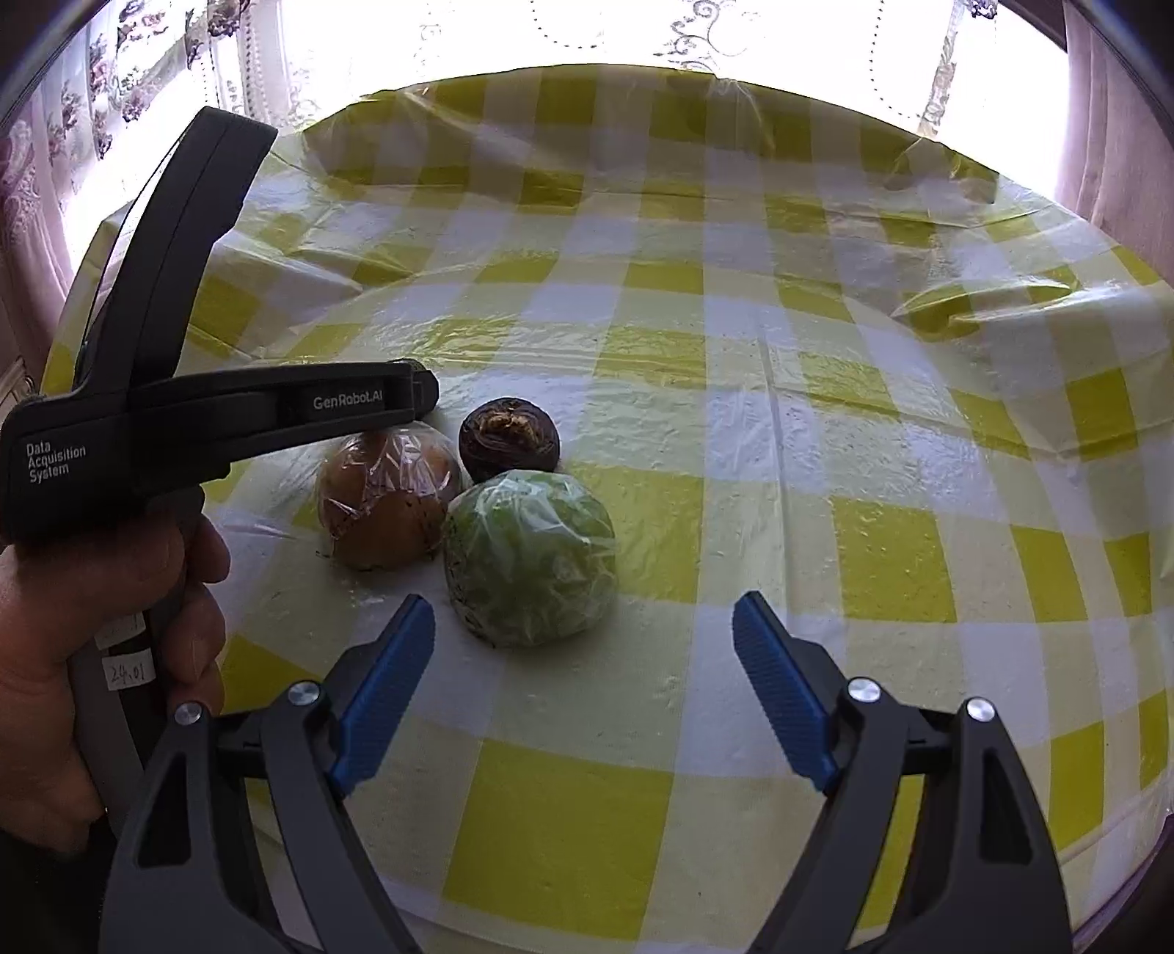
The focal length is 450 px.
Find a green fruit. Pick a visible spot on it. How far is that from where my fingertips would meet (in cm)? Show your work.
Where the fingertips would meet: at (589, 608), depth ≈ 12.9 cm
Green fruit: at (527, 538), depth ≈ 12.5 cm
Forward = object depth − fingertip depth = 12.5 − 12.9 = -0.4 cm
Right of the fingertips ≈ -1.7 cm
Down from the fingertips ≈ -2.1 cm
Total distance = √(forward² + right² + down²) = √((-0.4)² + (-1.7)² + (-2.1)²) = 2.7 cm
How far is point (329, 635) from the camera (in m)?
0.137
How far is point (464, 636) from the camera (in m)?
0.139
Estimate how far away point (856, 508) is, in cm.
16.4
